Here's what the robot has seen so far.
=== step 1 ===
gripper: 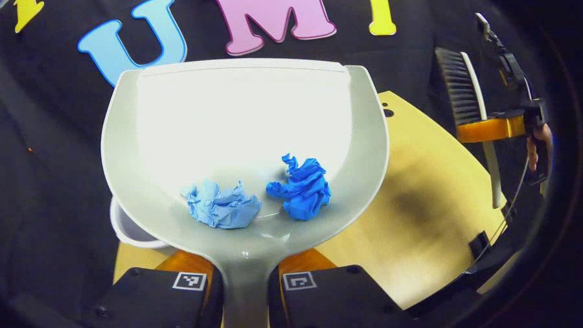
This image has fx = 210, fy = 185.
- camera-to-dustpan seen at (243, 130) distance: 12.3 cm
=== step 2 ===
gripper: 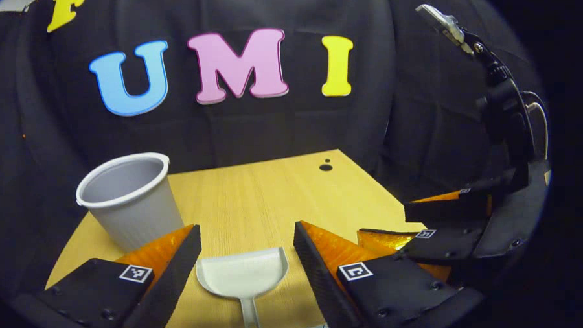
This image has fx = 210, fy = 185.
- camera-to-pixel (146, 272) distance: 5.9 cm
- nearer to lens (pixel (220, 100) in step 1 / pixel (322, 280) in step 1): Pixel (322, 280) in step 1
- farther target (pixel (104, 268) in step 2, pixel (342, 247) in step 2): Pixel (342, 247) in step 2
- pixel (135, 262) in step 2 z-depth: 6.9 cm
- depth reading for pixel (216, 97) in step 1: 11.6 cm
